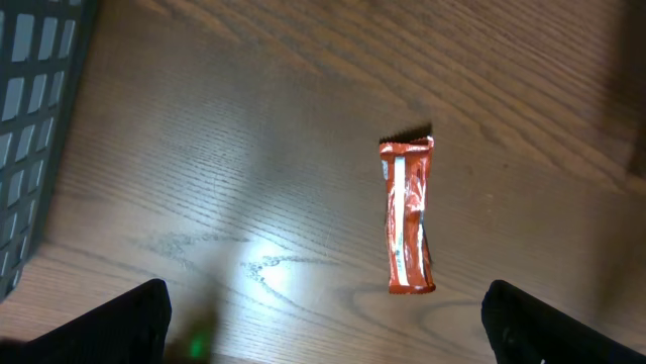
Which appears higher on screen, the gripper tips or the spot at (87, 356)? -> the gripper tips
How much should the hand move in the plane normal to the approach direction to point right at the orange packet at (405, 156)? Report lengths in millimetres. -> 77 mm right, 43 mm down
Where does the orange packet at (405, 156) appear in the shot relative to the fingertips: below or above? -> above
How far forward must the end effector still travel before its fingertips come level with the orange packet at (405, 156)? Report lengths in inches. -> 8.8 in
